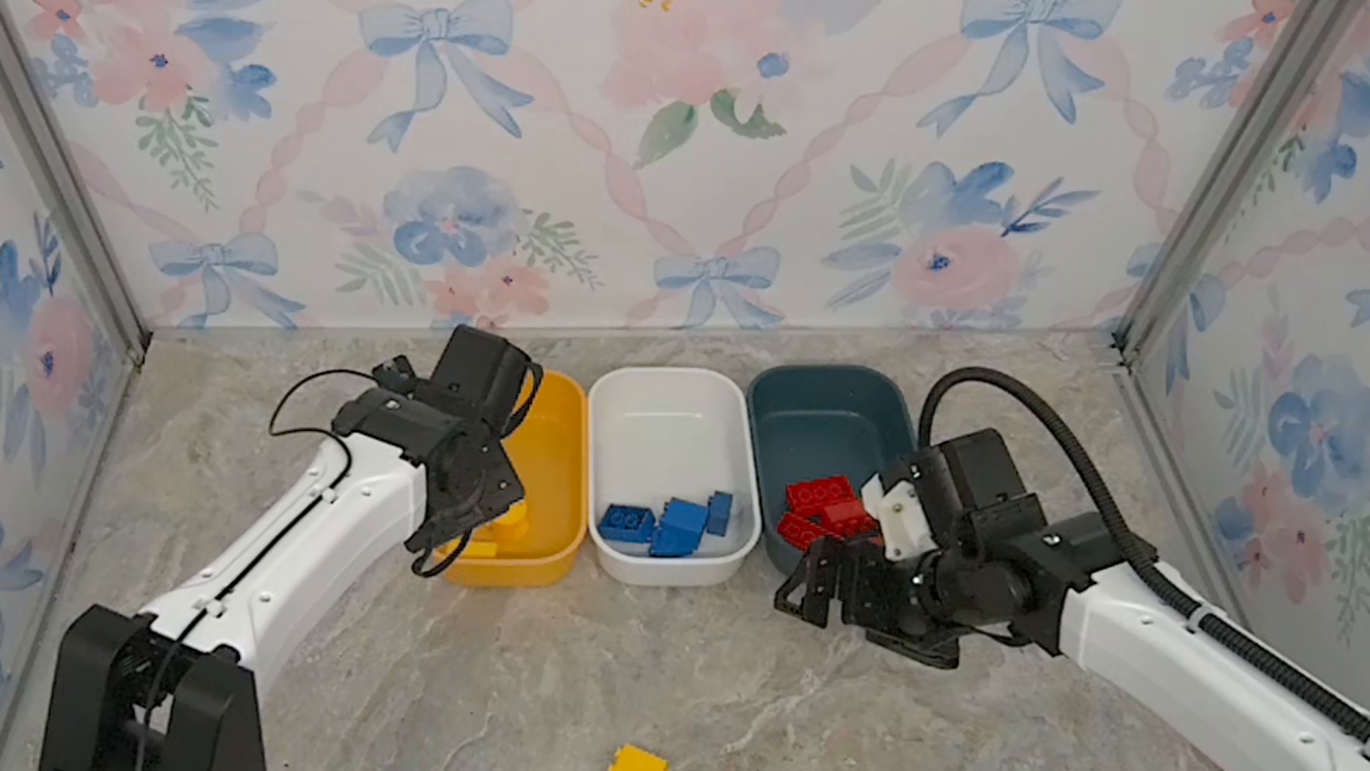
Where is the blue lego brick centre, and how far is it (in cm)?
(680, 532), 102.9 cm
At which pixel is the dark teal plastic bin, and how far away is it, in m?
(810, 422), 1.146 m
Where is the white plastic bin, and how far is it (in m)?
(659, 433), 1.131 m
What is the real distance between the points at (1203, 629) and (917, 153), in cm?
67.3
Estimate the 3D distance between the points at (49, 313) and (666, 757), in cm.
77.0
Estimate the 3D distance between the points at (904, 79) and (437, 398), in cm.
61.3
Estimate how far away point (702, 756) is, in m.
0.914
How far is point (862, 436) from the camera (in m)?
1.121
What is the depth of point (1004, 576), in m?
0.618
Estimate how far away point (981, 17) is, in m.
0.970
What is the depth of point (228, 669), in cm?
47.2
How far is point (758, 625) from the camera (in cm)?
99.1
